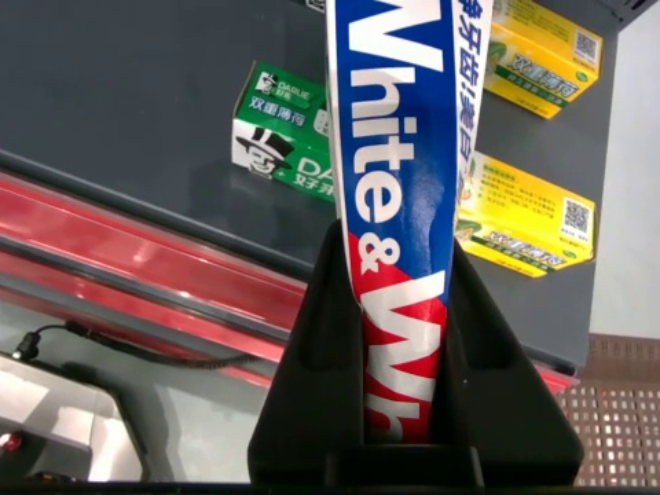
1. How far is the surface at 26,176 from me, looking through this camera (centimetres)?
22.5 cm.
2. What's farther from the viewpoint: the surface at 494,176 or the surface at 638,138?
The surface at 638,138.
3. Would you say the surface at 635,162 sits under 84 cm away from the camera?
No.
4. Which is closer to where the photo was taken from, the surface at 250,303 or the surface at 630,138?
The surface at 250,303.
